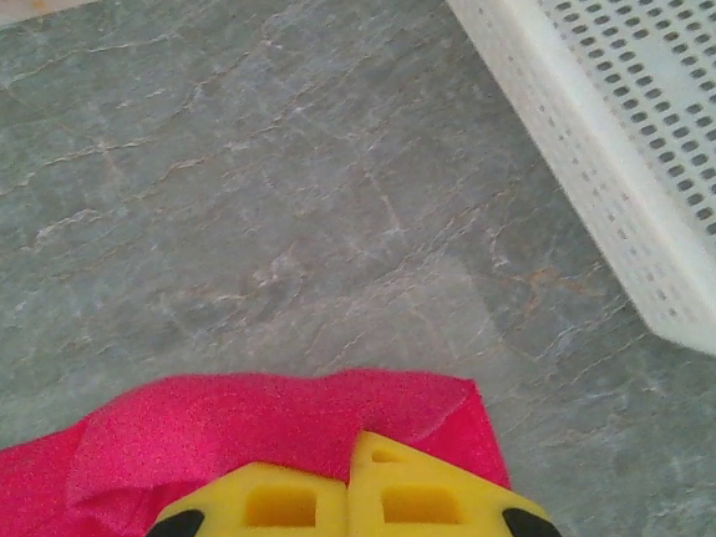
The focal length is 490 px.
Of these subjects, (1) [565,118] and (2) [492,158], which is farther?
(2) [492,158]

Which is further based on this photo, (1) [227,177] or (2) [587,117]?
(1) [227,177]

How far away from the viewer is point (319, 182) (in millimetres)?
285

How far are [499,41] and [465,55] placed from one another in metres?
0.077

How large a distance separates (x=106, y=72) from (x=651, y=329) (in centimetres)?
35.4

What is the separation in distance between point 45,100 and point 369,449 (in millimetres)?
325

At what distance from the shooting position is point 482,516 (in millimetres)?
63

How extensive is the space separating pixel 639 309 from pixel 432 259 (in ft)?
0.357

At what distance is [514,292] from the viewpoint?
0.269m

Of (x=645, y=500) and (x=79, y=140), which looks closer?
(x=645, y=500)

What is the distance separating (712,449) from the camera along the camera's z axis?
0.249 m

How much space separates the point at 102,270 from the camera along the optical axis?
0.274 meters

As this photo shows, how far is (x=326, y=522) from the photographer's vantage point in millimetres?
63

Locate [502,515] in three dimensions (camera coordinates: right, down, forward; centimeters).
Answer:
(1.9, 3.2, 6.2)

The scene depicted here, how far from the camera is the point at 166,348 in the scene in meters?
0.263

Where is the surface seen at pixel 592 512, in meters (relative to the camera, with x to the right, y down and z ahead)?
(0.117, 0.122, 0.242)

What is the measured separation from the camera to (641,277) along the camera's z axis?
224 mm

